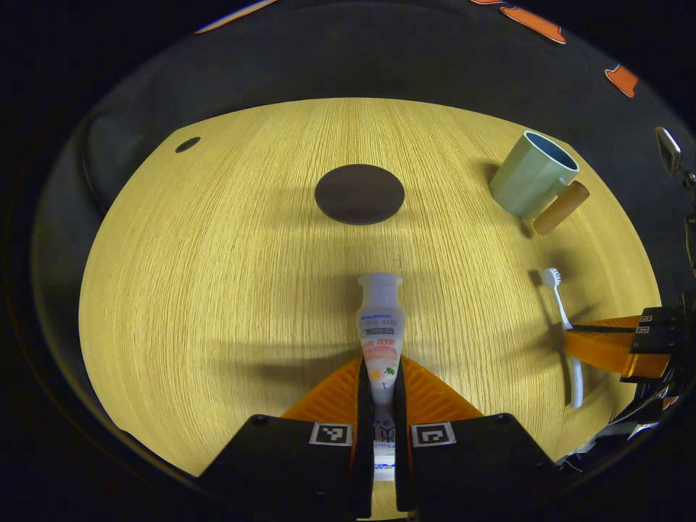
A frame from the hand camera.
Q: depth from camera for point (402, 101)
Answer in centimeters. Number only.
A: 35.8
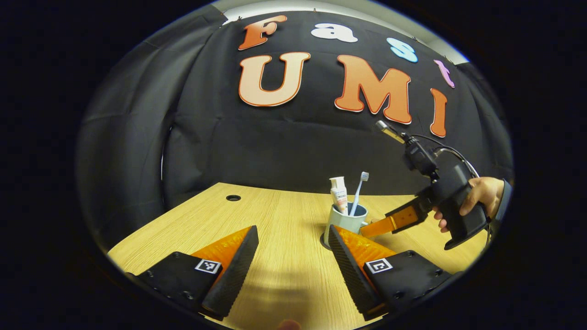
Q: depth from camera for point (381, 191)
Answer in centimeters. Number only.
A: 66.4
